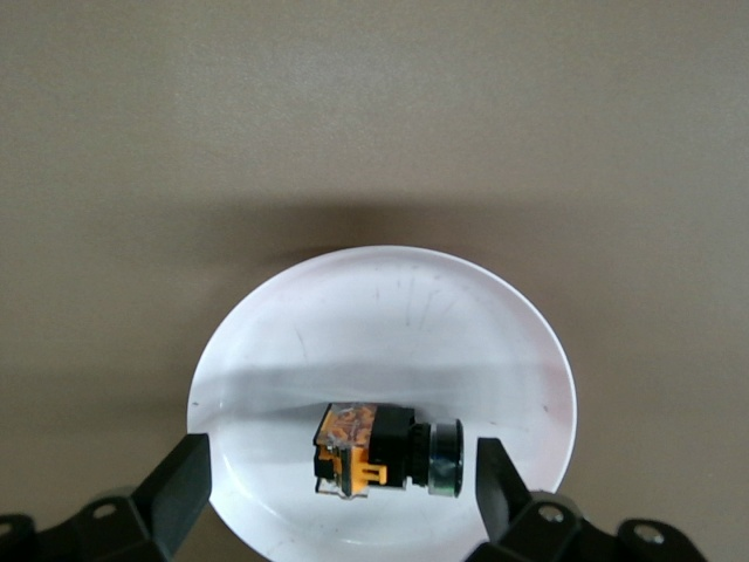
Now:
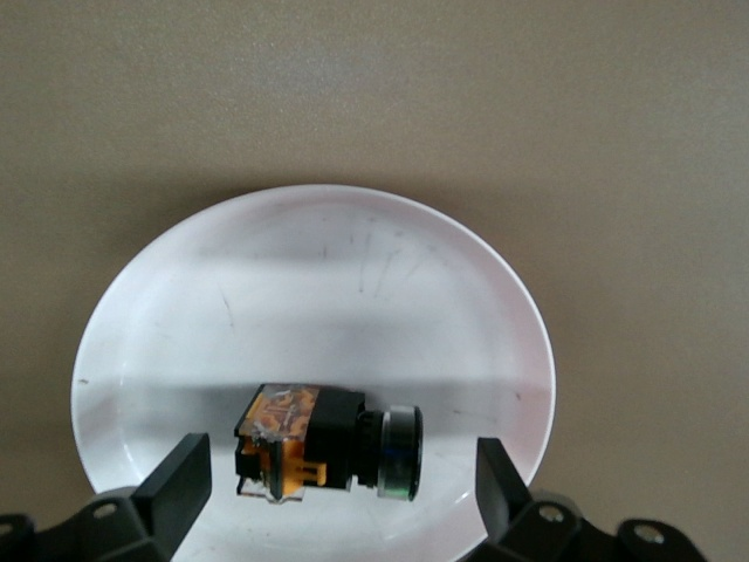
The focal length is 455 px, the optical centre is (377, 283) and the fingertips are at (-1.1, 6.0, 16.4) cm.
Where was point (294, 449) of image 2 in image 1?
[360, 455]
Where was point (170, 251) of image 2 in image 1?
[257, 301]
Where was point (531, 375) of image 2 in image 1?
[555, 390]
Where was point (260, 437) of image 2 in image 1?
[333, 445]
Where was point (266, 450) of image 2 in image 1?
[338, 456]
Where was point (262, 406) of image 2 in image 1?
[332, 421]
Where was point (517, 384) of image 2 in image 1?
[544, 398]
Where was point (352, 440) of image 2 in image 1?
[406, 447]
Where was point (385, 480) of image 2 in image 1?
[434, 480]
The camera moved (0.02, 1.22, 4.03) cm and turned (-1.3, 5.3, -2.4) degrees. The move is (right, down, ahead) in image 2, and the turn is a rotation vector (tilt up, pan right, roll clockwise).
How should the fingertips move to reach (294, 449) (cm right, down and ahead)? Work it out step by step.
Same point in image 1: (360, 455)
Lens distortion: small
Corrected for the turn = (360, 455) rotated by (1.3, -5.3, 2.4) degrees = (311, 443)
Shift in x = 311 - 294 = 17 px
Pixels from centre = 311 - 377 = -66 px
Depth = (focal length × move right - pixels from centre × move ahead) / shift = (455 × 0.02 - (-66) × 4.03) / 17 = (9.1 - (-265.98)) / 17 = 275.08 / 17 = 16.2 cm
Right of the camera = (x - centre x) × depth / focal length = (294 - 377) × 16.2 / 455 = -3.0 cm
Down from the camera = (y - centre y) × depth / focal length = (449 - 283) × 16.2 / 455 = 5.9 cm
Offset = (right, down, depth) - fingertips = (-3.0, 5.9, 16.2) - (-1.1, 6.0, 16.4) = (-1.9, -0.1, -0.2) cm
Would closing now pinch that exact spot? yes
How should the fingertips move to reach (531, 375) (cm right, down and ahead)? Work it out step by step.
Same point in image 1: (555, 390)
Lens distortion: small
Corrected for the turn = (555, 390) rotated by (1.3, -5.3, 2.4) degrees = (503, 382)
Shift in x = 503 - 531 = -28 px
Pixels from centre = 503 - 377 = 126 px
Depth = (focal length × move right - pixels from centre × move ahead) / shift = (455 × 0.02 - 126 × 4.03) / (-28) = (9.1 - 507.78) / (-28) = -498.68 / (-28) = 17.8 cm
Right of the camera = (x - centre x) × depth / focal length = (531 - 377) × 17.8 / 455 = 6.0 cm
Down from the camera = (y - centre y) × depth / focal length = (375 - 283) × 17.8 / 455 = 3.6 cm
Offset = (right, down, depth) - fingertips = (6.0, 3.6, 17.8) - (-1.1, 6.0, 16.4) = (7.1, -2.4, 1.4) cm
Would closing now pinch that exact spot? no
